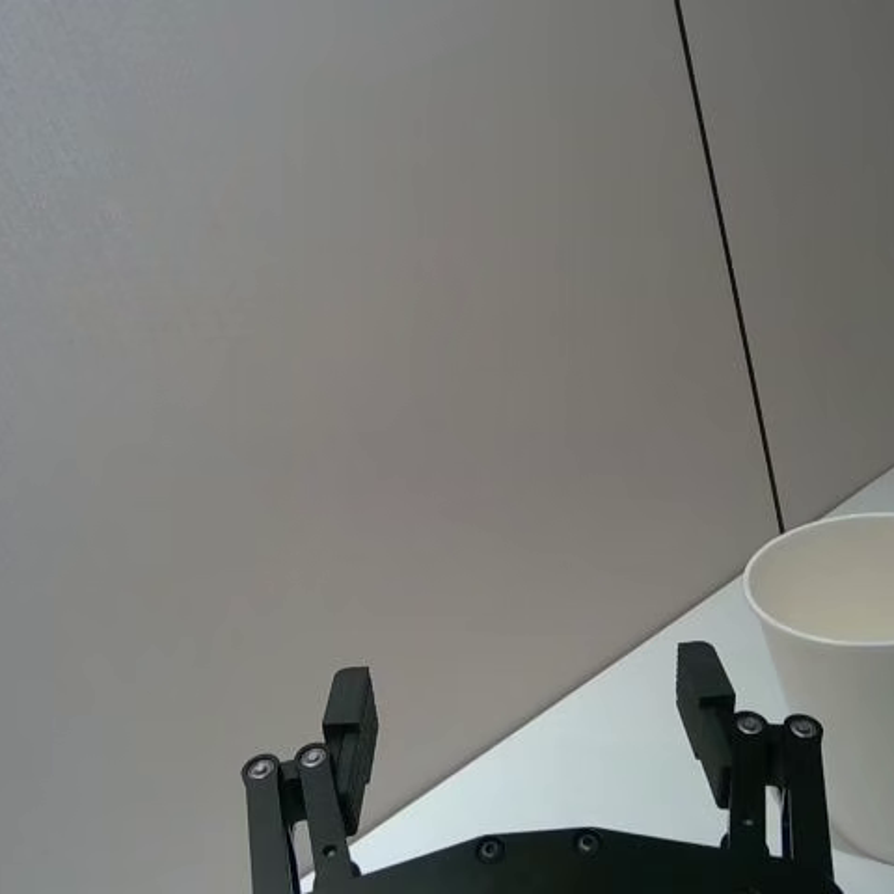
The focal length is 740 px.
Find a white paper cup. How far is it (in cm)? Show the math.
Location: (880, 606)
Opposite edges: (856, 844), (883, 514)
Apparent size = sqrt((883 - 856)^2 + (844 - 514)^2) = 331 px
Physical size: about 12.8 cm
Depth = focal length * physical size / apparent size = 740 * 12.8 / 331 = 28.6 cm
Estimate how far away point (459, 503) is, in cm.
37.9
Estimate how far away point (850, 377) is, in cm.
53.4
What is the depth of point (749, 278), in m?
0.468
